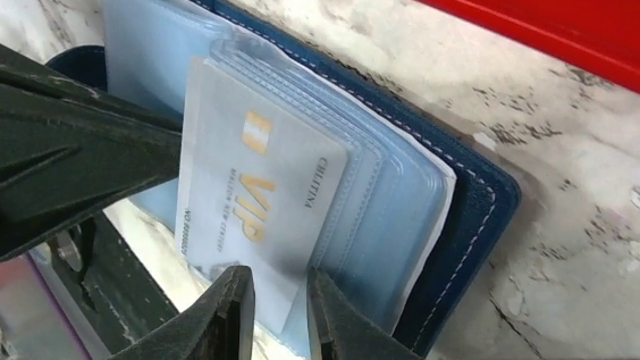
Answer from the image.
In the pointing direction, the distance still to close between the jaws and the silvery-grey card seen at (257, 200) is 1.6 cm.
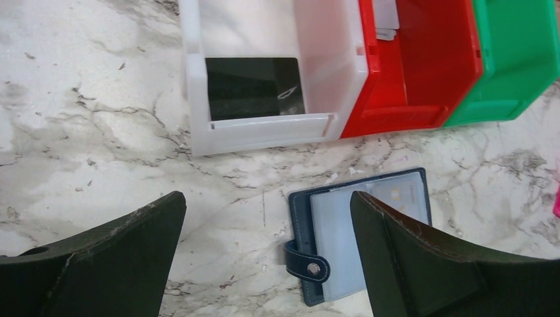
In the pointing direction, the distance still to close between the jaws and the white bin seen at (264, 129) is 6.9 cm.
